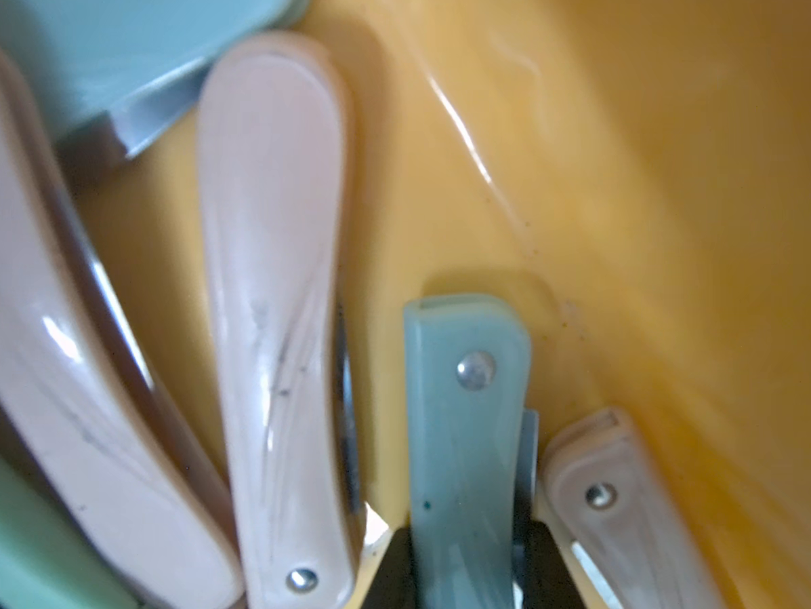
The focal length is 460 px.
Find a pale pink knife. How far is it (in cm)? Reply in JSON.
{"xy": [647, 543], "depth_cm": 8.8}
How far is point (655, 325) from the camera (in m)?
0.086
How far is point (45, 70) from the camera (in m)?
0.061
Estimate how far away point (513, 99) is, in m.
0.075
